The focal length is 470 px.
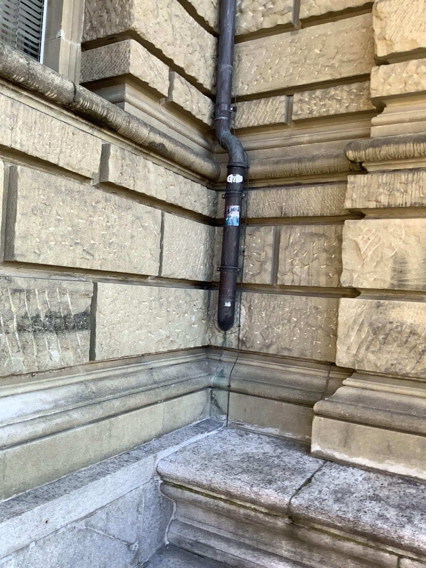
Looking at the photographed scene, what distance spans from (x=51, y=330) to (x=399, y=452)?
2050 millimetres

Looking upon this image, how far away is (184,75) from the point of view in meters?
3.41

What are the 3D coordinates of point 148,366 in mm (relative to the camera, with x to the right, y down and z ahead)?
(-421, 585, 3111)

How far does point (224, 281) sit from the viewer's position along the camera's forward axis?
3604 mm

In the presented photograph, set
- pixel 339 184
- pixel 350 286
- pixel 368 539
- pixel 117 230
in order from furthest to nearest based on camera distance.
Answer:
1. pixel 339 184
2. pixel 350 286
3. pixel 117 230
4. pixel 368 539

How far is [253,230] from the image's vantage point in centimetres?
360

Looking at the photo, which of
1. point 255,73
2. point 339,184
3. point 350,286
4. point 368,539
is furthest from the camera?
point 255,73

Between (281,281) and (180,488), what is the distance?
156cm

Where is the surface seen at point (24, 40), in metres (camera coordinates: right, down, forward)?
(-1.21, -1.53, 3.02)

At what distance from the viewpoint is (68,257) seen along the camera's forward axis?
7.89ft

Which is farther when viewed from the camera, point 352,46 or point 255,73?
point 255,73

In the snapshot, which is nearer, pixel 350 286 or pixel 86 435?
pixel 86 435

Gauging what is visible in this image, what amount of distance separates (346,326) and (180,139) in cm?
172

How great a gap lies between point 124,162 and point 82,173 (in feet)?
1.16

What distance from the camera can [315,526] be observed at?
2355 mm

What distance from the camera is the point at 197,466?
272cm

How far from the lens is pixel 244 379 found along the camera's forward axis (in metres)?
3.49

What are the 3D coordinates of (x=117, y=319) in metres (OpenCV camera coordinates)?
(-0.56, 0.25, 2.81)

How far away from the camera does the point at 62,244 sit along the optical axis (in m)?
2.37

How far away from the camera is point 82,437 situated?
95.4 inches

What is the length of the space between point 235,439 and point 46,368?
54.0 inches

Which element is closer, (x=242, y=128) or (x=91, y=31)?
(x=91, y=31)

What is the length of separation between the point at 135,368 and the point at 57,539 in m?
1.08
